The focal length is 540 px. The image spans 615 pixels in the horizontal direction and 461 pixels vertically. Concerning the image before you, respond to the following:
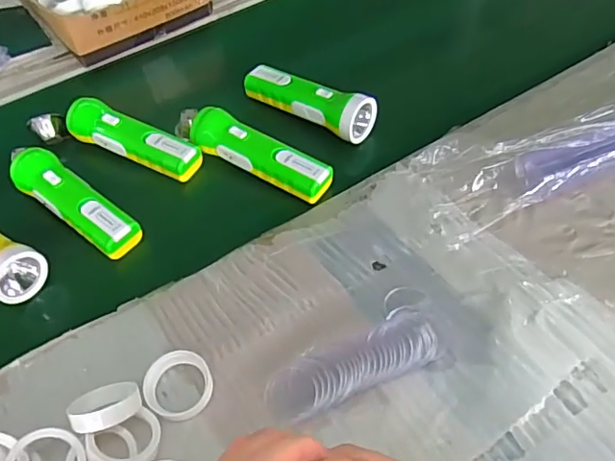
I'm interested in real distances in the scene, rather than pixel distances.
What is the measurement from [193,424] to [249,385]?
0.052m

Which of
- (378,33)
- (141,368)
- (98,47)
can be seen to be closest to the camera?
(141,368)

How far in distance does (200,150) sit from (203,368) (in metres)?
0.241

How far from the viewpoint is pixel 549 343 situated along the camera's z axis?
1.481 feet

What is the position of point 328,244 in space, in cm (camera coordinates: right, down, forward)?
(1.9, 1.3, 51.4)

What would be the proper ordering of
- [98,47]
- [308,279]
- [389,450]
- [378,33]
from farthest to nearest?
[378,33] → [98,47] → [308,279] → [389,450]

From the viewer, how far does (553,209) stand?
0.526m

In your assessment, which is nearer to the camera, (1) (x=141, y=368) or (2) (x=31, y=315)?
(1) (x=141, y=368)

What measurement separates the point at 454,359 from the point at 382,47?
0.679 metres

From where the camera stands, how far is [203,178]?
1.935ft

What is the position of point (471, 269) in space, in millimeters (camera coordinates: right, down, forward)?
(146, 35, 492)

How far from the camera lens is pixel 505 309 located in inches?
18.51

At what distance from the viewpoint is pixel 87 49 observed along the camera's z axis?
2.103ft

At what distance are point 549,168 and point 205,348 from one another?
0.348 m

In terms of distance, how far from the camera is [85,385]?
1.431ft

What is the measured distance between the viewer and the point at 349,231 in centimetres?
52.2

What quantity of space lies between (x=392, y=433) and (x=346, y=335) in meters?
0.084

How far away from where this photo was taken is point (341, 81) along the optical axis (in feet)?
3.269

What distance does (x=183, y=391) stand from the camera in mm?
430

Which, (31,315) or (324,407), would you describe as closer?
(324,407)

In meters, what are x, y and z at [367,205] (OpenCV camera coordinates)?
(0.059, -0.025, 0.539)

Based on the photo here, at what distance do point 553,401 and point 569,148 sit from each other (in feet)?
0.747

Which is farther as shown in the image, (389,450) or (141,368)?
(141,368)
